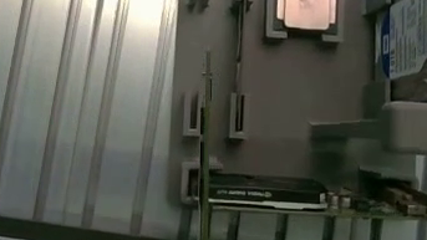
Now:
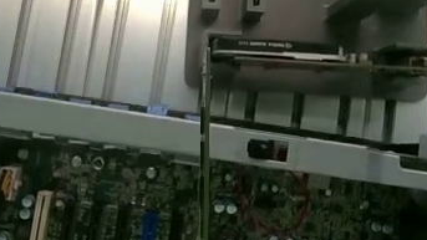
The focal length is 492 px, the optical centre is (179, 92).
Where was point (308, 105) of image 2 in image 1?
[292, 223]
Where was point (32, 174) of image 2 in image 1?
out of view
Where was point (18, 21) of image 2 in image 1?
out of view
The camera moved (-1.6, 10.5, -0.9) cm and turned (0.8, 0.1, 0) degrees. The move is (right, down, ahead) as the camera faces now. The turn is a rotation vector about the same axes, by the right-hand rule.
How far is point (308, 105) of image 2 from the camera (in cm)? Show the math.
Same point in image 1: (292, 223)
Lens distortion: small
Without the rotation = (292, 223) rotated by (-0.8, -0.1, 0) degrees = (292, 230)
Disparity in y = 230 - 105 = 125 px
Pixels from centre = 230 - 92 = 138 px
Depth = (focal length · move down - pixels from centre · move ahead) / disparity = (492 · 10.5 - 138 · (-0.9)) / 125 = (5166 - (-124.2)) / 125 = 5290.2 / 125 = 42.3 cm
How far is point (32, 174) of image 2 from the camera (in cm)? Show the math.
Same point in image 1: out of view, so can't triangulate
Estimated depth ≈ 37.8 cm
